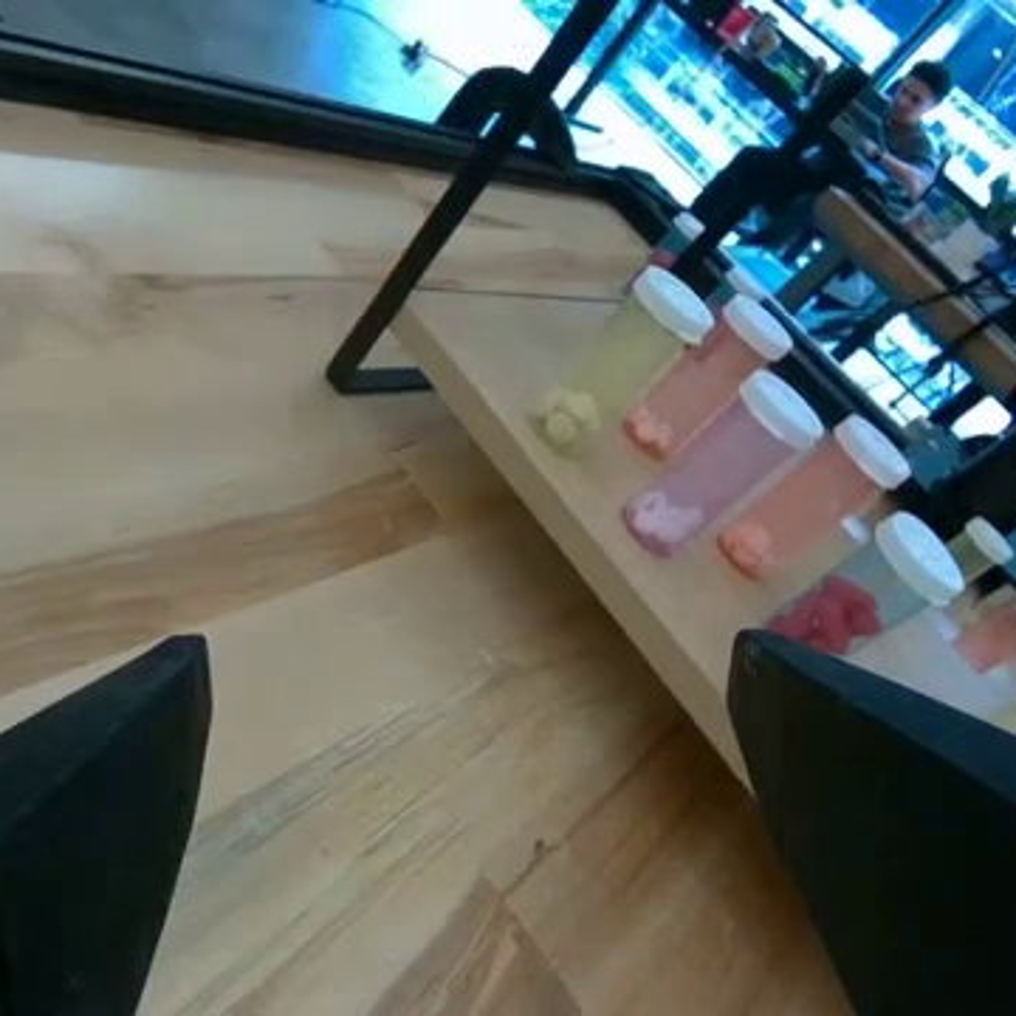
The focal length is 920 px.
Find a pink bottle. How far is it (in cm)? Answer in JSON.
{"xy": [746, 447], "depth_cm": 27.1}
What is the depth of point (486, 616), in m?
0.298
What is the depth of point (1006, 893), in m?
0.065
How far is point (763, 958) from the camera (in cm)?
26.7
